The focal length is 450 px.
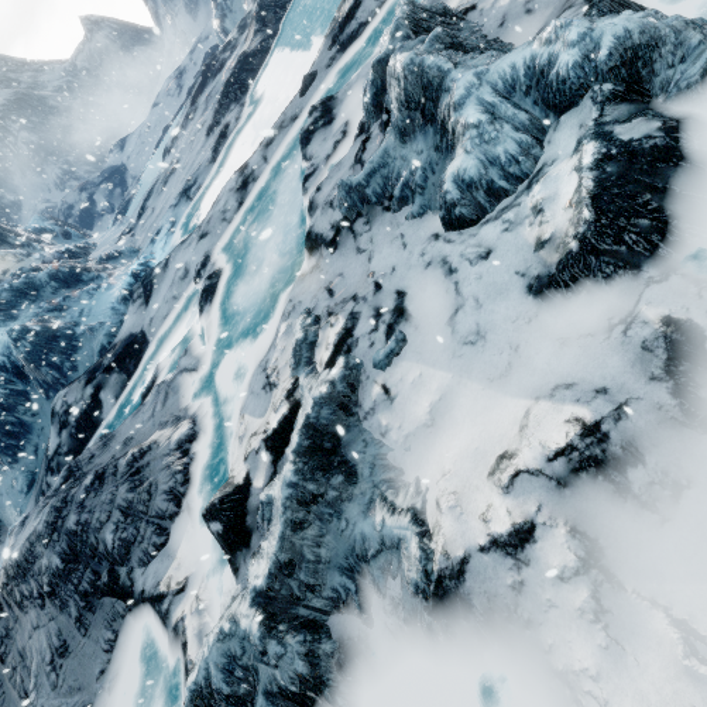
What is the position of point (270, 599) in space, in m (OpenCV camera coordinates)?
(-0.82, 2.45, 4.58)

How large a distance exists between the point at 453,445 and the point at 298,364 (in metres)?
2.76

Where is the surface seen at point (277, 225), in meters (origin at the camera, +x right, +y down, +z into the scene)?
(-1.86, -3.18, 11.19)

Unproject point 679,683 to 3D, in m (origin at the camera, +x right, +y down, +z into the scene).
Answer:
(1.76, 1.78, 2.40)

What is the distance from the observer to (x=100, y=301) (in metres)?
20.1

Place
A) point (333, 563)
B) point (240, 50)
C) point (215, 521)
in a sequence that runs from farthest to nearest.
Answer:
point (240, 50), point (215, 521), point (333, 563)

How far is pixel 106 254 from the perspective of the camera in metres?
23.7

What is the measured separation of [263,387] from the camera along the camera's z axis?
7.02 metres

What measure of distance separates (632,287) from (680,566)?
1.95 meters

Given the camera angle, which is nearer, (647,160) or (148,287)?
(647,160)

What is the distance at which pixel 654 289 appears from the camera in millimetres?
3281

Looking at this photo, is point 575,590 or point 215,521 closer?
point 575,590

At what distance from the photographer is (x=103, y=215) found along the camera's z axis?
61.9 m

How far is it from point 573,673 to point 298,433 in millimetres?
3295

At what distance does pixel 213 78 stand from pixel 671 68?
113ft

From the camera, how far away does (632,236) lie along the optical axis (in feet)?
11.2

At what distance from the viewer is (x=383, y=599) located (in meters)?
3.97

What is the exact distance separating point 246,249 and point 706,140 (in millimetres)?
10088

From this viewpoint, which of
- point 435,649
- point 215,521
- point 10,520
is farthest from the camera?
point 10,520

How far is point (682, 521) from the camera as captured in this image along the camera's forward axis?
8.88ft

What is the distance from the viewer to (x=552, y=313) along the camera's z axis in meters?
3.88

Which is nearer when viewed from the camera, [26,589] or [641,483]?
[641,483]

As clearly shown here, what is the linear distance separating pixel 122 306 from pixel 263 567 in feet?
55.5
